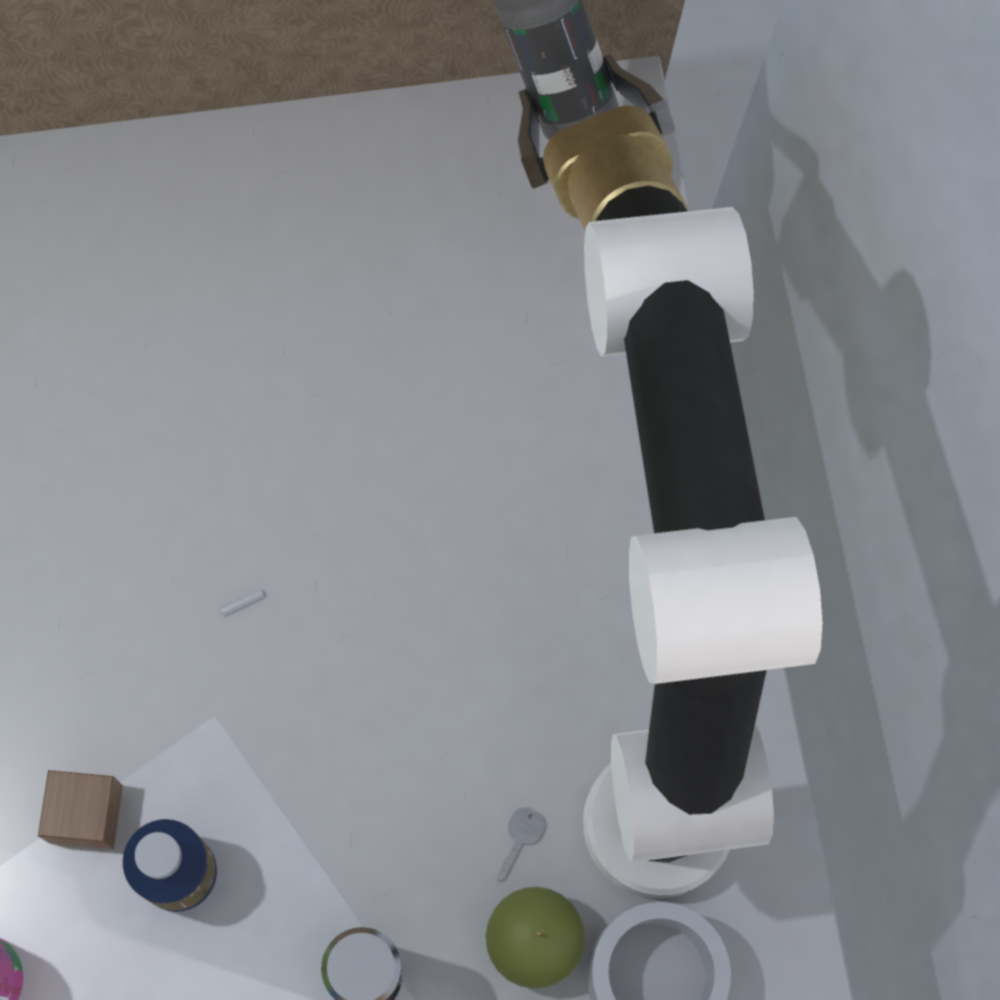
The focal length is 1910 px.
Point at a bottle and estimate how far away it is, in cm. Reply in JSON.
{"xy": [557, 60], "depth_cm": 139.6}
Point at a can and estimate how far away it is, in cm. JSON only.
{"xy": [362, 966], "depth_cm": 126.5}
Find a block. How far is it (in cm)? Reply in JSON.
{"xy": [80, 809], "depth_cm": 137.2}
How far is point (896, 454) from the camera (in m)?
1.471
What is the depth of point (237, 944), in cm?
139.6
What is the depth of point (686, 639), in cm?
102.6
